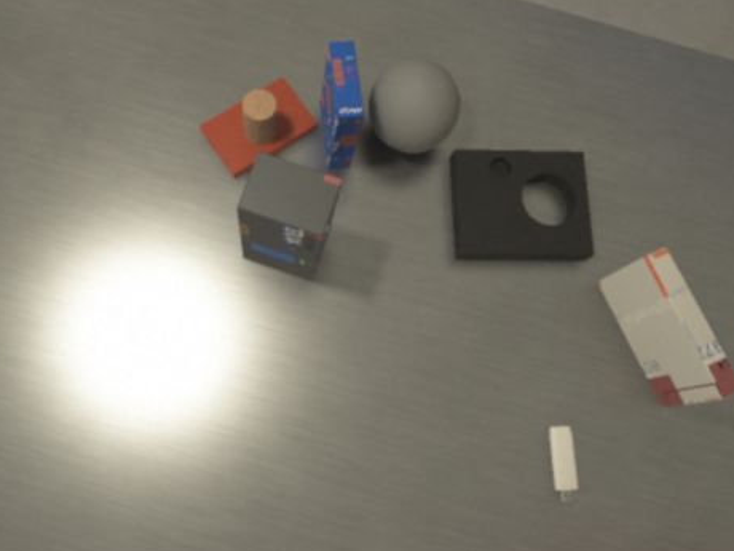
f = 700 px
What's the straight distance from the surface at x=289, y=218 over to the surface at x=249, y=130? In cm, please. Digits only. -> 11
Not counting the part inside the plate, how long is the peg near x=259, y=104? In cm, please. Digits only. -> 4
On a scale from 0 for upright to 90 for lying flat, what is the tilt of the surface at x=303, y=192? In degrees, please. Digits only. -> 90
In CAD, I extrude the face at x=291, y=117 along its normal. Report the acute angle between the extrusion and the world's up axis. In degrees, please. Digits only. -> 0
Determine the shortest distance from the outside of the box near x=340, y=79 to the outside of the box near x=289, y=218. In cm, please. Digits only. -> 5
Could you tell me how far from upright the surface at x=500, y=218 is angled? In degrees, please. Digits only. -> 90
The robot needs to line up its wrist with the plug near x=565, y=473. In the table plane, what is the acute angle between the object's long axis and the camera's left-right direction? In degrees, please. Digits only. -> 87
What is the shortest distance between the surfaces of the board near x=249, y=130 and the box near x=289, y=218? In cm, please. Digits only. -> 3
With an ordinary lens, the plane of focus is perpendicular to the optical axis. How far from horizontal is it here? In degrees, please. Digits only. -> 17
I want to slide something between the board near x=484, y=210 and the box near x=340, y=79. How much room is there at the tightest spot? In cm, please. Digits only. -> 7
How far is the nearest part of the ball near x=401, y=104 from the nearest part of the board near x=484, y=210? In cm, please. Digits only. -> 1
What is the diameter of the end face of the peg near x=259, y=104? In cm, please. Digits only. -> 2
